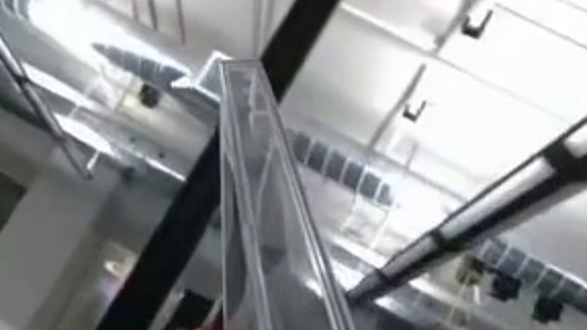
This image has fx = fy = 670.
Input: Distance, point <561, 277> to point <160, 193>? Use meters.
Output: Looks like 2.68 meters.
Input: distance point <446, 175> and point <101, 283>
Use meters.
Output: My estimate is 2.49 meters.
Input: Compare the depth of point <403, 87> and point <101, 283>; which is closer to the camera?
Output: Point <403, 87> is closer to the camera.
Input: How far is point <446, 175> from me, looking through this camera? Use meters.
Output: It's about 3.69 meters away.
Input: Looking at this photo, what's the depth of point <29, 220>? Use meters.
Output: Depth: 4.57 meters.
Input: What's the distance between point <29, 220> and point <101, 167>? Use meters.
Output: That's roughly 0.65 meters.
